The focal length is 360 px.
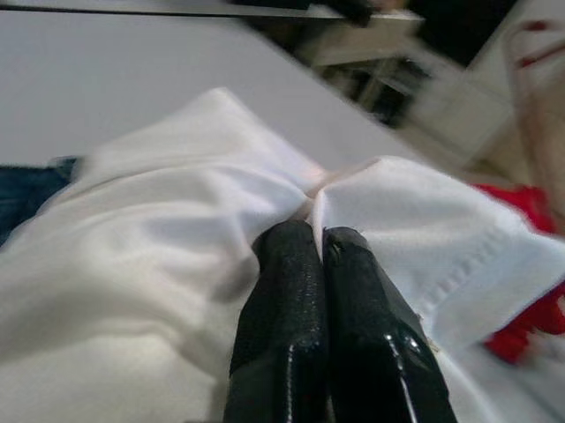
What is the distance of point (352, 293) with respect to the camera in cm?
6.5

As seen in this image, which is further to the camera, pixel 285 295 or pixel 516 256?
pixel 516 256

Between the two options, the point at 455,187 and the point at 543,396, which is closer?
the point at 455,187

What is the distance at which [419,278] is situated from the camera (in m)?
0.11

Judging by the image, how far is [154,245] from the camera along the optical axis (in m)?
0.08

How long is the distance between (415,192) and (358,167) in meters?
0.02

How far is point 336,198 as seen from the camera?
10.4 cm

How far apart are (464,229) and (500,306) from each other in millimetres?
25

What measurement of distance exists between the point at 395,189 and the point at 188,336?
69mm

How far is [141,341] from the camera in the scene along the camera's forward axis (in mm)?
68

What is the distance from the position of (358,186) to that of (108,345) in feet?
0.24

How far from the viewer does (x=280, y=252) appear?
0.234 ft

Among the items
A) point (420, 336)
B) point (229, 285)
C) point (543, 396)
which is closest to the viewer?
point (420, 336)

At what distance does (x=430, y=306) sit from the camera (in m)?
0.11

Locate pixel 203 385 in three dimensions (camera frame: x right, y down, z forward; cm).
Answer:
(-1.5, 3.2, 6.5)

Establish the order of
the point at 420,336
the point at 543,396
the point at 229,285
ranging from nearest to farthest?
1. the point at 420,336
2. the point at 229,285
3. the point at 543,396

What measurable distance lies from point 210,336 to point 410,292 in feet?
0.21

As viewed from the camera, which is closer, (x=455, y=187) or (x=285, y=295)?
(x=285, y=295)

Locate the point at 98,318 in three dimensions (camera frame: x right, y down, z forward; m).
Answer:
(-0.035, 0.020, 0.067)

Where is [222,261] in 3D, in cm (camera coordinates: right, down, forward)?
(-1.5, 1.2, 8.4)

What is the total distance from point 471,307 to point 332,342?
2.51 inches

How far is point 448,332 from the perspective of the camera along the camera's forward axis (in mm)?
108

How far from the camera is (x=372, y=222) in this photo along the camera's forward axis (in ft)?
0.35
